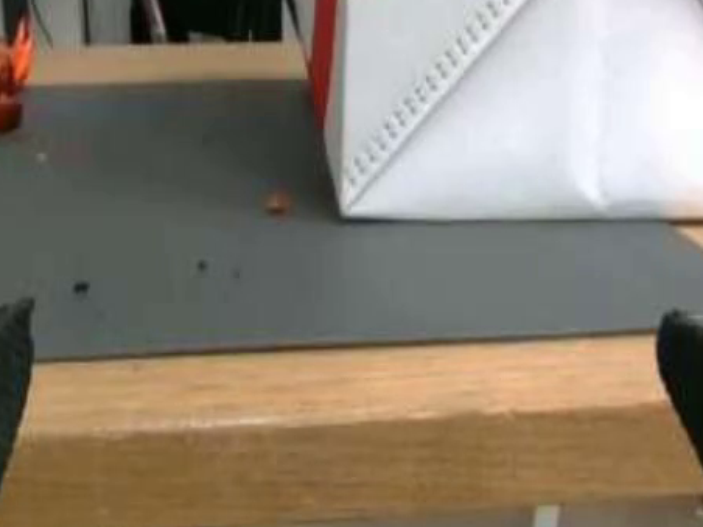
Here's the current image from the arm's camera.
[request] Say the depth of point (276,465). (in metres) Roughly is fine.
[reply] 0.17 m from the camera.
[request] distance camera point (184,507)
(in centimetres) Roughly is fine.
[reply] Estimated at 17 cm.
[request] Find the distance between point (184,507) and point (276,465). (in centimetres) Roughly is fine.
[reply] I get 2 cm.
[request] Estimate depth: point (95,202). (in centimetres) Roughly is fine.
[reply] Maybe 30 cm.
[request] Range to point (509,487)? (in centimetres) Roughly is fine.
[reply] 18 cm.
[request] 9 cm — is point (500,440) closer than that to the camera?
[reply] no
